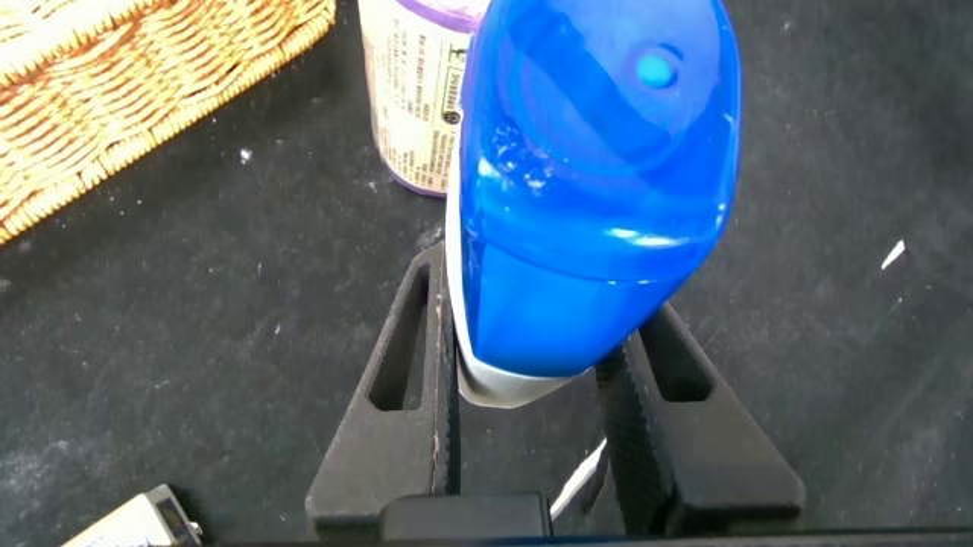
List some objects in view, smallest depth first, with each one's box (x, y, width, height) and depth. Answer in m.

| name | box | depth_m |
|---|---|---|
| white labeled container | [359, 0, 131, 196] | 0.132 |
| wicker basket | [0, 0, 334, 243] | 0.169 |
| white scrap | [550, 439, 57, 81] | 0.203 |

